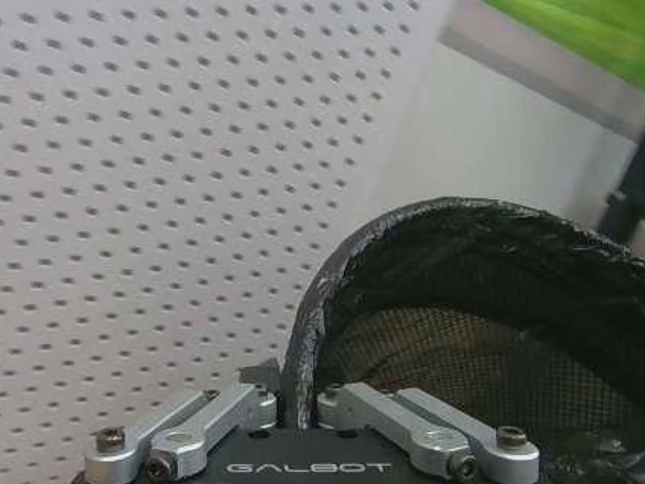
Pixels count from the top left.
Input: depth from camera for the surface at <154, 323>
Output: 458 millimetres
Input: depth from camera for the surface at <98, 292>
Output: 438 millimetres
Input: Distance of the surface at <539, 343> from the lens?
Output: 313 millimetres
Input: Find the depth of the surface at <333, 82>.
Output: 456 millimetres
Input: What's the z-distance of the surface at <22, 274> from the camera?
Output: 417 millimetres
